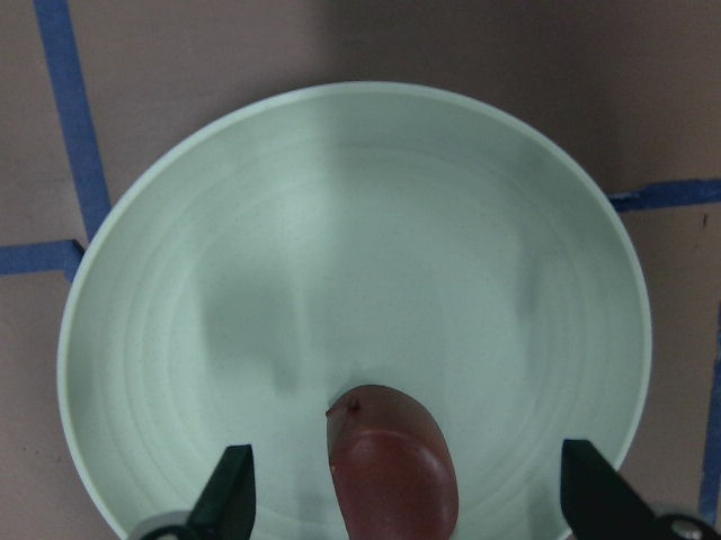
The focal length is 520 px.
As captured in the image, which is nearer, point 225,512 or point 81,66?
point 225,512

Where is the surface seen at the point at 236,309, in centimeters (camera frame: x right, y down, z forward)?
(-4.5, 1.3, 18.5)

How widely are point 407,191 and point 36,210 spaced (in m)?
0.124

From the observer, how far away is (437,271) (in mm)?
191

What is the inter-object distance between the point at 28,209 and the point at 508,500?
0.678 feet

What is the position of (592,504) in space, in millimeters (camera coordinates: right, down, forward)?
(56, 57, 127)

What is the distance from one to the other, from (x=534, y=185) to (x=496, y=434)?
0.101 m

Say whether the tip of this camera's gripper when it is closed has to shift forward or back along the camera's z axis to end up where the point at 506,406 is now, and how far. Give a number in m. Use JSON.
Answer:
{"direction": "forward", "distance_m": 0.046}

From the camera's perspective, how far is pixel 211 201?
16.9 cm

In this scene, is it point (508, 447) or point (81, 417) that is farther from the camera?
point (508, 447)

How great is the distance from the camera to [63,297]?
0.594ft

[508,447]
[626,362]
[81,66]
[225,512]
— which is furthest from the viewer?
[508,447]

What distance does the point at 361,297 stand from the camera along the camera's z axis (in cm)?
19.0

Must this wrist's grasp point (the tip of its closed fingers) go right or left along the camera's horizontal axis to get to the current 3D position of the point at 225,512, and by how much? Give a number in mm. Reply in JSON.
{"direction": "left", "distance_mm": 44}

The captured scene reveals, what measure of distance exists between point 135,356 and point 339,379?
0.072m

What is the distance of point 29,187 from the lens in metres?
0.171

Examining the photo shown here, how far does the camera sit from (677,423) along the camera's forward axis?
0.227 m

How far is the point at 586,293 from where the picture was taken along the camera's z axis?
188 mm

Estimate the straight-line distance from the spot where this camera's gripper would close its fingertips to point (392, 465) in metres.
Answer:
0.007

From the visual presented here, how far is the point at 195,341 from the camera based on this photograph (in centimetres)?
18.5

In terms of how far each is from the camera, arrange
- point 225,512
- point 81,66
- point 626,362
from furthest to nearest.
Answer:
point 626,362 > point 81,66 > point 225,512

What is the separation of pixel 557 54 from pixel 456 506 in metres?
0.160

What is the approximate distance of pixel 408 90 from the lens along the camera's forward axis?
0.151 metres

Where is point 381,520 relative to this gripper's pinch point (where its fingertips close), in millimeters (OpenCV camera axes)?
(-7, 23, 8)

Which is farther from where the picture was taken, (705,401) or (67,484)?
(705,401)

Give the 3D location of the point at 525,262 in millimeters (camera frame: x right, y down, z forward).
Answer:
(59, -3, 190)

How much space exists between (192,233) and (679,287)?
18.8 cm
